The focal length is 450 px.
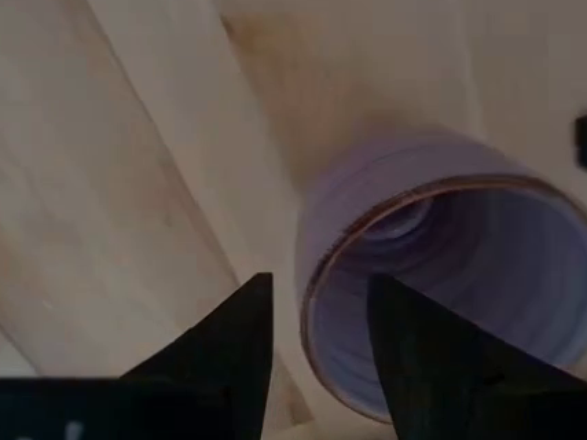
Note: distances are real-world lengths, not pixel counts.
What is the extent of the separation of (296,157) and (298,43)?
2.02 inches

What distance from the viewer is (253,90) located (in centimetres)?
19.9

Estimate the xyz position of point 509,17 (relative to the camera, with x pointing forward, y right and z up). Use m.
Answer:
(0.192, 0.093, 0.088)

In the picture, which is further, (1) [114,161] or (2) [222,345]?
(1) [114,161]

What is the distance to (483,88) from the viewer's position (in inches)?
8.09

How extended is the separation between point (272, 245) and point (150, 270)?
0.218 feet

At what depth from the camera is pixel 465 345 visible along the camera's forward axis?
0.07m

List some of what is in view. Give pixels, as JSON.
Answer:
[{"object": "lilac mug", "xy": [465, 278]}]

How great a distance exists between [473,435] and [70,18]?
202 millimetres

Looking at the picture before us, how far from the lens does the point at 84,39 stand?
18.5 centimetres

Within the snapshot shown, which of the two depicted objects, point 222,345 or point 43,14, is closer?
point 222,345

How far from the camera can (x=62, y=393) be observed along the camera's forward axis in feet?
0.11

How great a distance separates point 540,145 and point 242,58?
150 mm

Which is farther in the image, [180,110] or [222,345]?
[180,110]

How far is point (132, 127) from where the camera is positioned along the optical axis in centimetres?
20.3

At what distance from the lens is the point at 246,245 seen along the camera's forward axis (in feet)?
0.77

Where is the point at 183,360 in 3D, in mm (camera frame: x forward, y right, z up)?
(64, -16, -20)

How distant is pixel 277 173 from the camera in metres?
0.22
